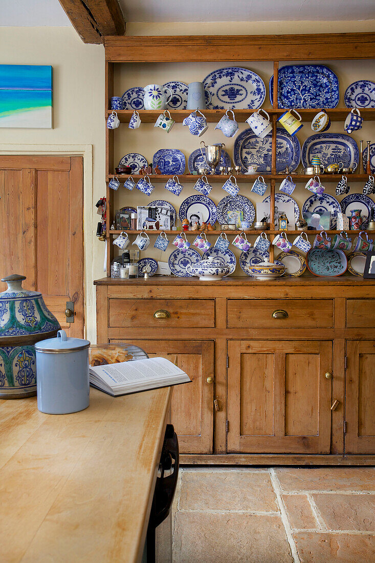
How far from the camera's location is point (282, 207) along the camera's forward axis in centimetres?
297

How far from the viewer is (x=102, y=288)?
2484 mm

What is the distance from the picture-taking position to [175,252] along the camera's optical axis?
300 cm

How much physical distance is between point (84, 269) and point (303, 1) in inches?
88.5

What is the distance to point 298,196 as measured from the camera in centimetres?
298

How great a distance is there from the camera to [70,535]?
54 cm

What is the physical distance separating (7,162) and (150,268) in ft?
4.14

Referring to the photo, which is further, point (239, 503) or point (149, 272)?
point (149, 272)

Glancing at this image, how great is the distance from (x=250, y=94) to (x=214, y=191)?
701mm

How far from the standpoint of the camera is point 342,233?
281 cm

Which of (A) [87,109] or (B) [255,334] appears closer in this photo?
(B) [255,334]

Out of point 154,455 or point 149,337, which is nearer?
point 154,455

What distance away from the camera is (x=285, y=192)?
9.53 ft

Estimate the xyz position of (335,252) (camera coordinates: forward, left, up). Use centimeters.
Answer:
(296, -103, 20)

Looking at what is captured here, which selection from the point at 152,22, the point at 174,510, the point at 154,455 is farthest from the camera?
the point at 152,22

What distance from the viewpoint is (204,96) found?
279 centimetres

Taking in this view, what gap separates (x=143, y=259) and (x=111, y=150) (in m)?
0.78

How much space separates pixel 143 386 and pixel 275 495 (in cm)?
146

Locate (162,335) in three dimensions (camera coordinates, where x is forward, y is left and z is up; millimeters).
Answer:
(2471, 143, -314)

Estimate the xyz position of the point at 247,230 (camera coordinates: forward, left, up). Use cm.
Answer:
(281, -40, 34)

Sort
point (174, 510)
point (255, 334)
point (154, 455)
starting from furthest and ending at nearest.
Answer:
point (255, 334)
point (174, 510)
point (154, 455)

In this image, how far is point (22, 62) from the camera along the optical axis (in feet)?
9.67

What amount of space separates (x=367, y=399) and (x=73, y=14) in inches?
111
